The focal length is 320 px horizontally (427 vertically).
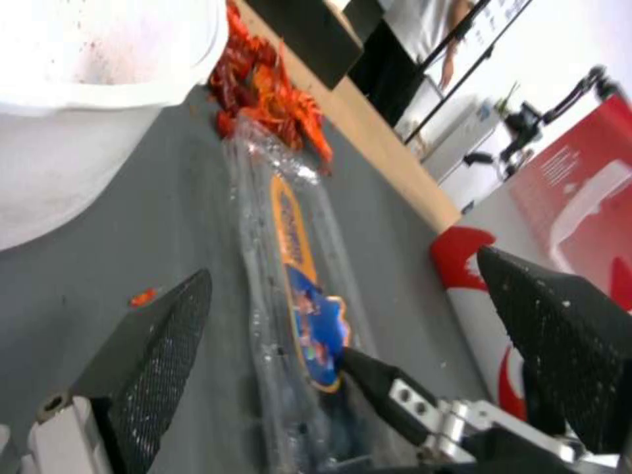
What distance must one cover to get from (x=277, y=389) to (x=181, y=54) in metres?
0.141

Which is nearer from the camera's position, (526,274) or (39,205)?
(526,274)

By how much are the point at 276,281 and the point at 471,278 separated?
15.52 inches

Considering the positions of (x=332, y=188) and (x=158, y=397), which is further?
(x=332, y=188)

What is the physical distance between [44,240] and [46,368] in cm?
4.6

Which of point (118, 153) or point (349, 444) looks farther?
point (349, 444)

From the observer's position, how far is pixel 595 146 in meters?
0.403

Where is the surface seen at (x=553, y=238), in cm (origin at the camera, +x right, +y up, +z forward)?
(31.3, 0.0, 41.6)

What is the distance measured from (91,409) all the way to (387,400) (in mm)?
155

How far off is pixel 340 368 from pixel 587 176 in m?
0.398

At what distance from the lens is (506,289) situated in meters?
0.102

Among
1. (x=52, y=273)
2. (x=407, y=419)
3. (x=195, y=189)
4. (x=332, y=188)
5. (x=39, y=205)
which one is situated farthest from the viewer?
(x=332, y=188)

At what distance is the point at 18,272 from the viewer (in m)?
0.133

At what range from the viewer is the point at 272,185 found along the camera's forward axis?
0.247 metres

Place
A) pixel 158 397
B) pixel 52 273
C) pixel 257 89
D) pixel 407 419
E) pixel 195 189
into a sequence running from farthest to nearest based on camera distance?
1. pixel 257 89
2. pixel 195 189
3. pixel 407 419
4. pixel 52 273
5. pixel 158 397

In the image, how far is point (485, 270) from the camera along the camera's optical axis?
11.5 centimetres

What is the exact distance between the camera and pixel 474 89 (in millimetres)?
2766

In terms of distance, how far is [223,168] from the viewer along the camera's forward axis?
262 mm

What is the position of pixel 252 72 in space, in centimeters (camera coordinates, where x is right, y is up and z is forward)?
(-6.7, 13.2, 33.8)

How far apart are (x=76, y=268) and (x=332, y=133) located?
0.386 meters

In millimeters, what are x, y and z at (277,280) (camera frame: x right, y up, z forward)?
(-24, -20, 201)

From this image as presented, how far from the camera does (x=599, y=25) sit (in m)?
2.365

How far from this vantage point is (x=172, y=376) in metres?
0.091
